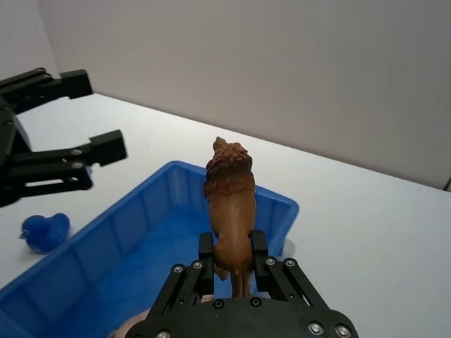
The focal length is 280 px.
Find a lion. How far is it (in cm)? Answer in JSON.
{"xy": [229, 189], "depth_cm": 17.1}
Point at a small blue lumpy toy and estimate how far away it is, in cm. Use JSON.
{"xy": [44, 231], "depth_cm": 31.6}
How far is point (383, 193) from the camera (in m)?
0.43
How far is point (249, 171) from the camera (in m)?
0.18
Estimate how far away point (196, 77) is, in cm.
57.7
